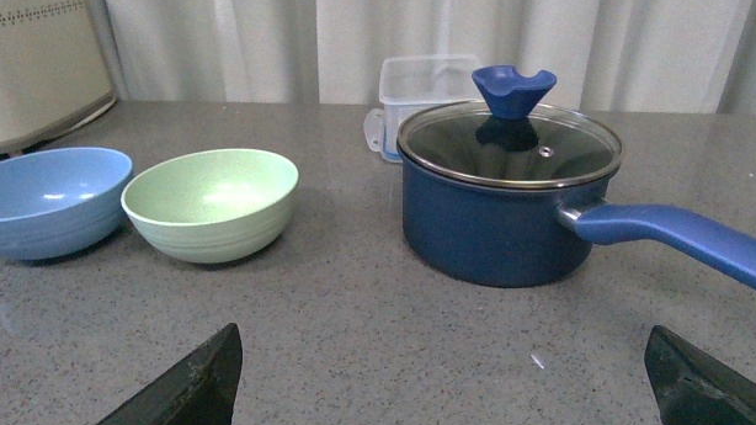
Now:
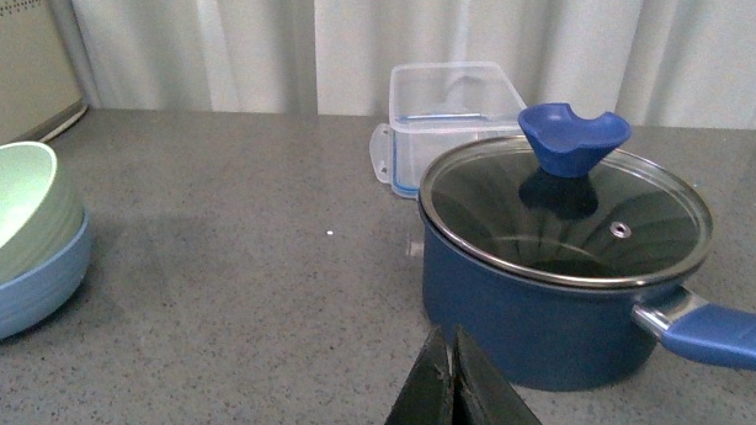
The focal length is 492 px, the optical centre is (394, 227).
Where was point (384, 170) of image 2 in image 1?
[376, 142]
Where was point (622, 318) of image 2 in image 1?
[549, 217]
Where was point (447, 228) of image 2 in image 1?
[417, 155]
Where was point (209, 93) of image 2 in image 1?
[224, 86]
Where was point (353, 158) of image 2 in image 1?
[350, 136]
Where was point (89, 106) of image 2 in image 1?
[118, 98]
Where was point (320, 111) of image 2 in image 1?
[321, 100]
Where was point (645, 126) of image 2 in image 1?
[610, 111]
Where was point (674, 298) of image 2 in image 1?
[590, 203]
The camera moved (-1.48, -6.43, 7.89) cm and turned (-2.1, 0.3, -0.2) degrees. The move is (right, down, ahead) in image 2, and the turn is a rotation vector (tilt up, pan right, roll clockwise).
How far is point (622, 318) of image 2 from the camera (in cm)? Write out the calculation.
In image 1: (549, 217)
Lens distortion: small
Without the rotation = (549, 217) rotated by (2.1, -0.3, 0.2) degrees = (546, 200)
Parallax in y = 200 - 318 = -118 px
Pixels from centre = 200 - 227 = -27 px
Depth = (focal length * move down - pixels from centre * move ahead) / parallax = (492 * (-6.43) - (-27) * 7.89) / (-118) = (-3163.56 - (-213.03)) / (-118) = -2950.53 / (-118) = 25.0 cm
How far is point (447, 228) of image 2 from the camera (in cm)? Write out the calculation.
In image 1: (417, 155)
Lens distortion: small
Without the rotation = (417, 155) rotated by (2.1, -0.3, 0.2) degrees = (415, 137)
Parallax in y = 137 - 228 = -91 px
Pixels from centre = 137 - 227 = -90 px
Depth = (focal length * move down - pixels from centre * move ahead) / parallax = (492 * (-6.43) - (-90) * 7.89) / (-91) = (-3163.56 - (-710.1)) / (-91) = -2453.46 / (-91) = 27.0 cm
